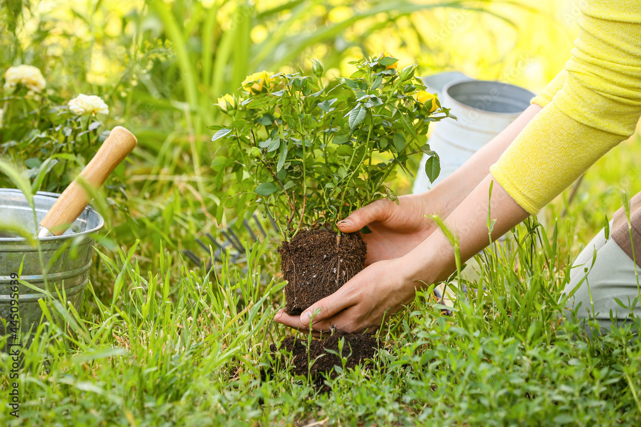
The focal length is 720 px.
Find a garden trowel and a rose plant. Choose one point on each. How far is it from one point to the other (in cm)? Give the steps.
Garden trowel: pixel (86, 177), depth ≈ 81.4 cm
Rose plant: pixel (322, 159), depth ≈ 88.0 cm
Difference across the image ≈ 26.8 cm
Depth difference = 88.0 - 81.4 = 6.6 cm
Distance = √(difference across the image² + depth difference²) = √(26.8² + 6.6²) = 27.6 cm
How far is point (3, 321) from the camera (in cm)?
75.5
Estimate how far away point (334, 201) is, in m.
0.857
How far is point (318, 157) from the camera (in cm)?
82.6
